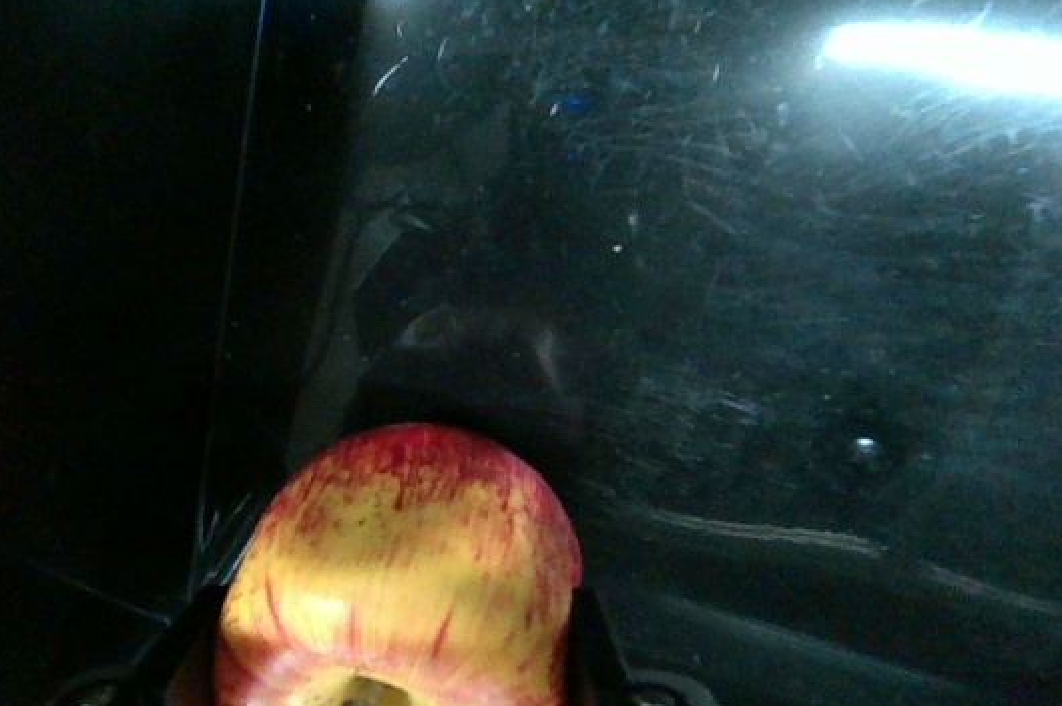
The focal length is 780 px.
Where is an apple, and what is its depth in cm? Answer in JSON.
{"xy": [396, 636], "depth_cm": 12.4}
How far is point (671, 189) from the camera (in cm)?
15.8
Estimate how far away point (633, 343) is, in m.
0.170
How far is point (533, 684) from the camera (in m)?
0.126
